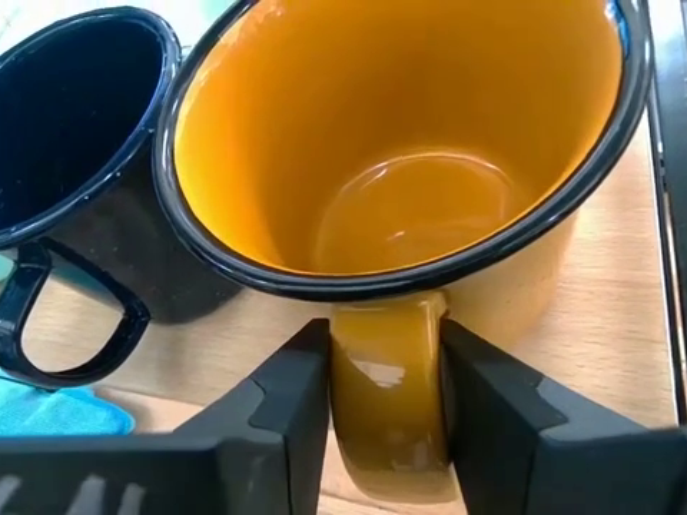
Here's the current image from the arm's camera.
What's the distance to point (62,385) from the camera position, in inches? 6.4 inches
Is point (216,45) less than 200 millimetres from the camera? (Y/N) Y
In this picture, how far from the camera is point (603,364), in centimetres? 15.2 centimetres
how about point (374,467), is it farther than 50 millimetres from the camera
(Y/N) Y
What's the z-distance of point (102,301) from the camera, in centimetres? 18.4 centimetres
